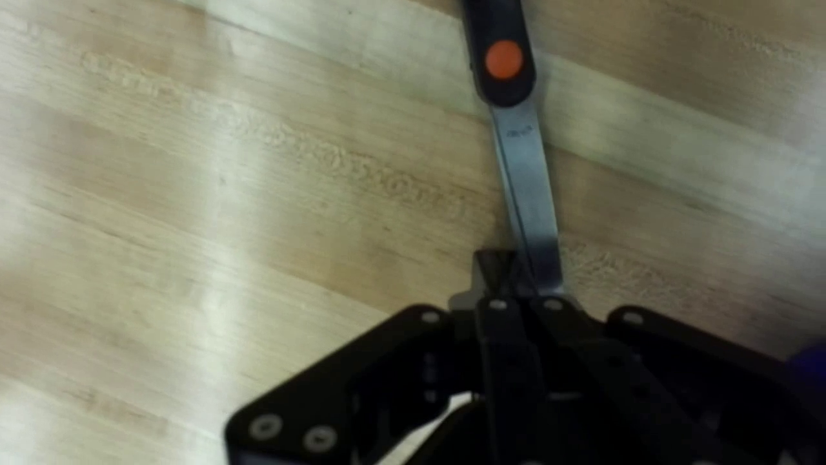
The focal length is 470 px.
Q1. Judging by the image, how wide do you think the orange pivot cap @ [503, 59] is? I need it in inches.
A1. 0.5 inches

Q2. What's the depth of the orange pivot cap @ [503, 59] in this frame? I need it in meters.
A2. 0.144 meters

